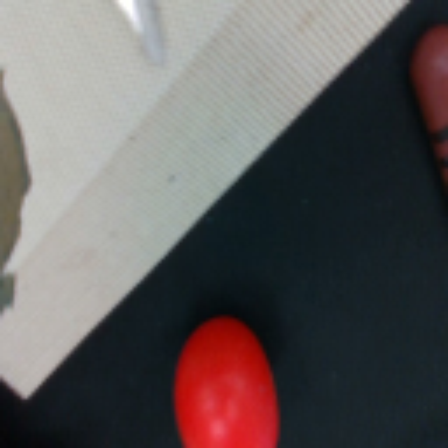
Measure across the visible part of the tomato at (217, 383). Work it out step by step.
Actual size ≈ 4.6 cm
Edges: (176, 383), (271, 383)
Apparent size = 271 - 176 = 95 px
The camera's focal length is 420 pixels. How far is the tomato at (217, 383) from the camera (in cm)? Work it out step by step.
Depth = focal length × actual size / apparent size = 420 × 4.6 / 95 = 20.3 cm
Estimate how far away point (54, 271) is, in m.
0.205
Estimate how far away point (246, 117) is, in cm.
18.6
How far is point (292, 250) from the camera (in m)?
0.219
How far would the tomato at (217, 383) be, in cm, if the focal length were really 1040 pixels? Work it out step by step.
Depth = focal length × actual size / apparent size = 1040 × 4.6 / 95 = 50.4 cm
